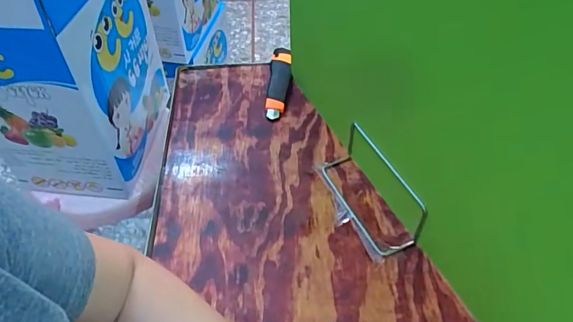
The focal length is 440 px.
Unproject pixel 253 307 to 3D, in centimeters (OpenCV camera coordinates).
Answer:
(-3.8, 16.4, 49.9)

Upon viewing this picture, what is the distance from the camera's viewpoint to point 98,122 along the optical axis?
68.2 centimetres

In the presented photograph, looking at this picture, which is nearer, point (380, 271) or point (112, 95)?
point (380, 271)

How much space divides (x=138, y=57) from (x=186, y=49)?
37.2 centimetres

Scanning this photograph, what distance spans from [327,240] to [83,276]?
1.038ft

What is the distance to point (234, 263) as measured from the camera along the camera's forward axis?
0.53 m

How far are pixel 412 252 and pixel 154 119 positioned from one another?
0.63 m

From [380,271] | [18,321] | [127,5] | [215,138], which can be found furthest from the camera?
[127,5]

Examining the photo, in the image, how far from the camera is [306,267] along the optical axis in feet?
1.74

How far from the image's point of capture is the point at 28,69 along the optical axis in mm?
591

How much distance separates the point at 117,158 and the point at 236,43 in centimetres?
128.0

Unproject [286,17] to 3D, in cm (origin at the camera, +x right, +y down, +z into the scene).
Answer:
(-0.3, -66.1, 198.7)

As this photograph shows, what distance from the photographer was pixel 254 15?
2.01 meters

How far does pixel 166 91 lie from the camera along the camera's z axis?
3.257 feet

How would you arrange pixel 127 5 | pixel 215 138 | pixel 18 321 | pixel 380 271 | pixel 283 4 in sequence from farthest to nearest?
pixel 283 4
pixel 127 5
pixel 215 138
pixel 380 271
pixel 18 321

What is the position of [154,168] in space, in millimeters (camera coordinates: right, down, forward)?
(-282, 15, 915)

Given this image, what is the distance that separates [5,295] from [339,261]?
0.39 metres

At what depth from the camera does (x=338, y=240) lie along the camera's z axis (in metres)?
0.55

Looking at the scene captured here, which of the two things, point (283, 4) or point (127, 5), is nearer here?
point (127, 5)

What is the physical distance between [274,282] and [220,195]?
14.2 cm

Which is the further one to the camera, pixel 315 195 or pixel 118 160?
pixel 118 160

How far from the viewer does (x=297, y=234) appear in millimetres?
558

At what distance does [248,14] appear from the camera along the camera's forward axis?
2.02 meters
